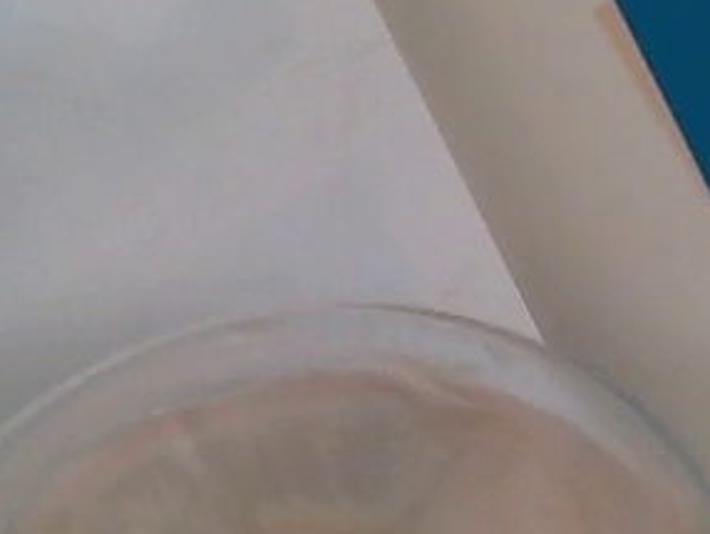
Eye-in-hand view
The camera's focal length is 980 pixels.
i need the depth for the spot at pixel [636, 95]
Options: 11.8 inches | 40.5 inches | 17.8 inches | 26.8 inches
26.8 inches
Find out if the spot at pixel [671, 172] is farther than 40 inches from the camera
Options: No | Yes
No
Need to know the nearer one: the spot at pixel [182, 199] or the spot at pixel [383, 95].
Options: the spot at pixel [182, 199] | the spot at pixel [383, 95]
the spot at pixel [182, 199]
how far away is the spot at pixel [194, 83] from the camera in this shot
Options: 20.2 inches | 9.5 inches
20.2 inches
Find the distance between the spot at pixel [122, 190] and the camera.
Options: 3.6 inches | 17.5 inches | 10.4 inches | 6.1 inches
17.5 inches
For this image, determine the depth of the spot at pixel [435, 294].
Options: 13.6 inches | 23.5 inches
23.5 inches
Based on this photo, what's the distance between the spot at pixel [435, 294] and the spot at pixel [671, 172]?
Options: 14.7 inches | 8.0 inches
8.0 inches
